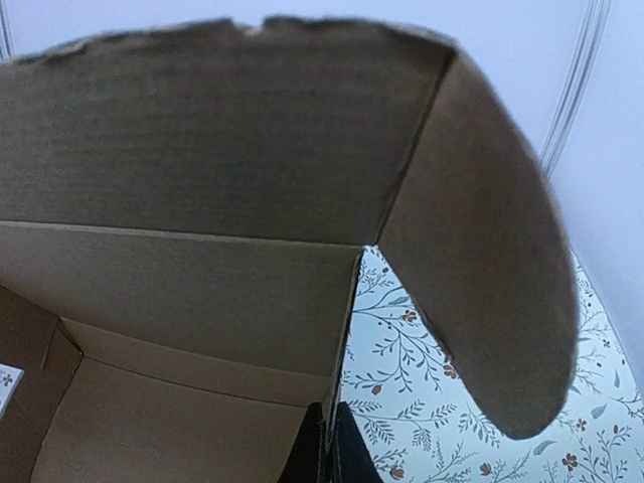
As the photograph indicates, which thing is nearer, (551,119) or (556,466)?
(556,466)

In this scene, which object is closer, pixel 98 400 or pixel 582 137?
pixel 98 400

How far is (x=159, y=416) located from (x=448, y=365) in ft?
0.91

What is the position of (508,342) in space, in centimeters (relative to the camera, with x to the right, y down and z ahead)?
(4.2, 2.3, 6.8)

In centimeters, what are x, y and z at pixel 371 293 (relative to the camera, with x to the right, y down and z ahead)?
(5.3, 5.9, 37.4)

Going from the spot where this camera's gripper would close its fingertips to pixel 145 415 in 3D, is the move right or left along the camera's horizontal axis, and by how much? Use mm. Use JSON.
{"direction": "left", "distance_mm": 160}

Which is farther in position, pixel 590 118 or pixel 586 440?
pixel 590 118

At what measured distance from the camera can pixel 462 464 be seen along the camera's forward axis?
0.769 feet

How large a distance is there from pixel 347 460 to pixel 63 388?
0.33 meters

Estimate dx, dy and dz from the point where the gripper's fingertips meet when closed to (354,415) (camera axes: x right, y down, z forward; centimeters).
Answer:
(2.6, 9.9, 17.8)

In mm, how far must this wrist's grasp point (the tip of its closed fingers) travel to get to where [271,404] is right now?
203

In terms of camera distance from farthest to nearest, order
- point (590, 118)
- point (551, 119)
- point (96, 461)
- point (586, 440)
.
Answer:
1. point (551, 119)
2. point (590, 118)
3. point (586, 440)
4. point (96, 461)

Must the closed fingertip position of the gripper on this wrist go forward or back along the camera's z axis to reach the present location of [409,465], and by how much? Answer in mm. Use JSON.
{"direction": "forward", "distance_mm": 143}

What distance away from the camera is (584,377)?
0.951 ft

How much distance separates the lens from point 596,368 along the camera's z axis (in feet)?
0.98

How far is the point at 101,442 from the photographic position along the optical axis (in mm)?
225

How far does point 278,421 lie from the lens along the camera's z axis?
0.854ft

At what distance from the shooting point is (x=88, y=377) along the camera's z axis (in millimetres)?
261

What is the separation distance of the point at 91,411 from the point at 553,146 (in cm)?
83.6

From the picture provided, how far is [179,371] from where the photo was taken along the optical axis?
25.3 cm

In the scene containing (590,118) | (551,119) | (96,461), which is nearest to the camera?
(96,461)

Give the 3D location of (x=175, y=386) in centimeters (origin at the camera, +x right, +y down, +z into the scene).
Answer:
(-13.4, 13.3, 27.2)

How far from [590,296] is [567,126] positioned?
1.162ft

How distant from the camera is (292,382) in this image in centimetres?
23.4

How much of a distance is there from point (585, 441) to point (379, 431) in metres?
0.22

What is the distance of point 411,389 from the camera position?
290 millimetres

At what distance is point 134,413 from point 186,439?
0.06m
